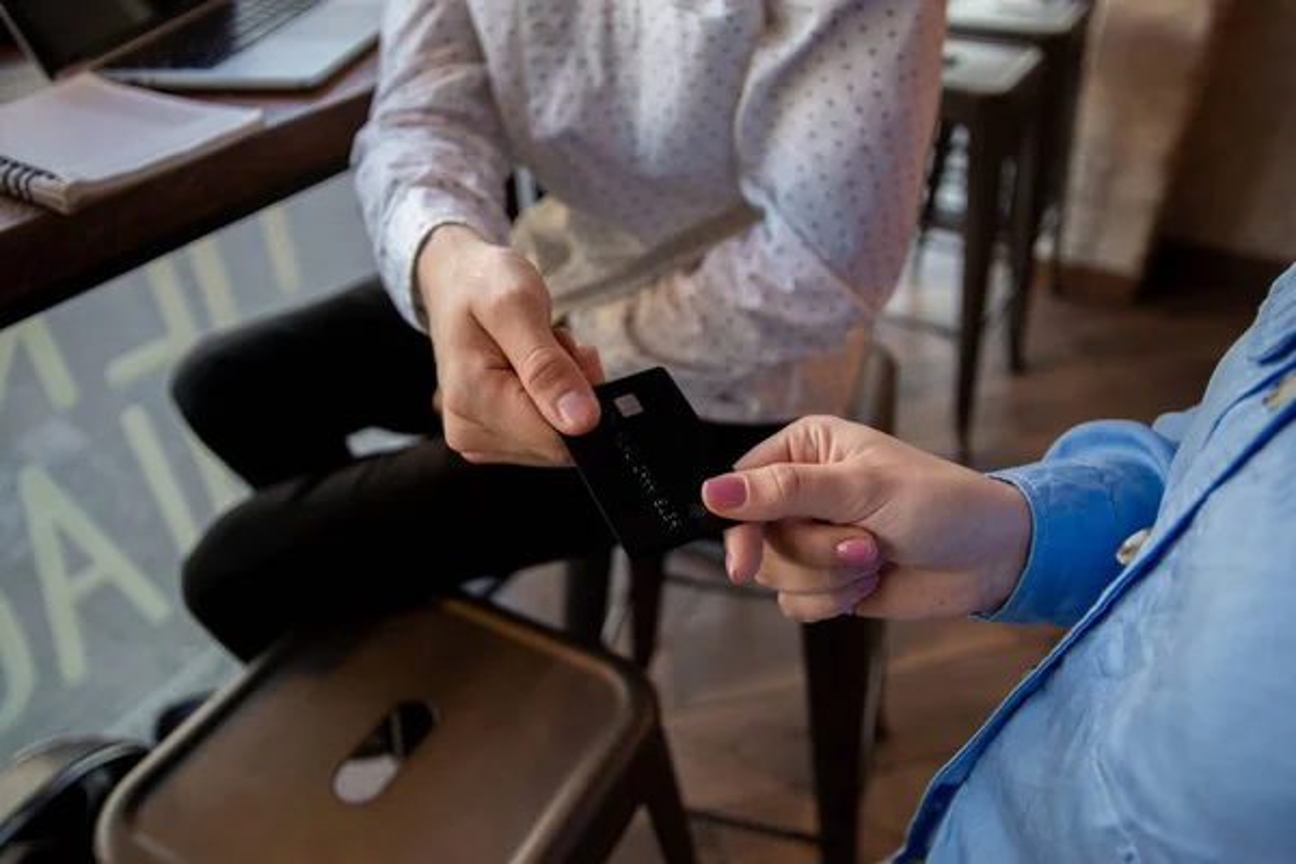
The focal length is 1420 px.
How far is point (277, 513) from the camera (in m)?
0.727
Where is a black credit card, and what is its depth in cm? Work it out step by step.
Pixel: (649, 465)
Edge pixels: (629, 376), (670, 549)
Apparent size = sqrt((670 - 629)^2 + (549 - 376)^2) = 178 px
Physical size ≈ 7.4 cm
Distance = focal length * physical size / apparent size = 1420 * 7.4 / 178 = 59.0 cm
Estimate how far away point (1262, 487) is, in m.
0.477
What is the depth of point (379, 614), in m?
0.723
